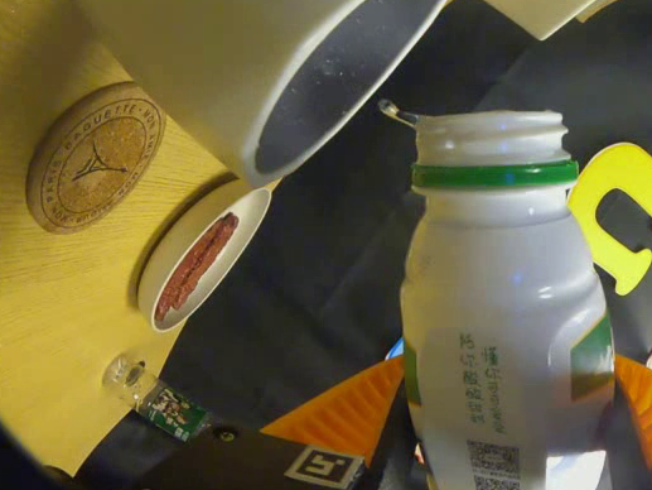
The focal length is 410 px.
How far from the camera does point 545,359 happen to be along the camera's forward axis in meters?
0.082

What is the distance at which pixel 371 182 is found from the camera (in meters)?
0.742

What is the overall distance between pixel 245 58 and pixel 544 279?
0.258 feet

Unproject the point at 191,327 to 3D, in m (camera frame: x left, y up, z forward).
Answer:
(0.304, -0.198, 0.836)

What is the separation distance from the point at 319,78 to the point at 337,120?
16 millimetres

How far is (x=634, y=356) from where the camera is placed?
2.547ft

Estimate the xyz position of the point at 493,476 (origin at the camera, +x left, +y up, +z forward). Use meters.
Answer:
(-0.039, -0.082, 0.100)

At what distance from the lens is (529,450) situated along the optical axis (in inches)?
3.53

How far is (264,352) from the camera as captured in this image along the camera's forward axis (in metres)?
0.833

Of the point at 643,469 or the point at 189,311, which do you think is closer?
the point at 643,469

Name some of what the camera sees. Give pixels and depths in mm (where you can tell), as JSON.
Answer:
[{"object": "bottle", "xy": [506, 326], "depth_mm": 84}, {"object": "table", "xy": [14, 291]}, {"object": "coaster", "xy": [95, 157]}]

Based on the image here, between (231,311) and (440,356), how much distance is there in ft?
2.509

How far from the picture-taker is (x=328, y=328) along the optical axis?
80.6cm

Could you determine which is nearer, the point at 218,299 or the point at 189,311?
the point at 189,311

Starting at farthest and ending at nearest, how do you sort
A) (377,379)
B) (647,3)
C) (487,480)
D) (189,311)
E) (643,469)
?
(647,3) → (189,311) → (377,379) → (487,480) → (643,469)

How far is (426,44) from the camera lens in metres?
0.688

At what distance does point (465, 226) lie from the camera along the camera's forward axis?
90 mm

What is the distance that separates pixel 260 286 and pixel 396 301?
10.42 inches
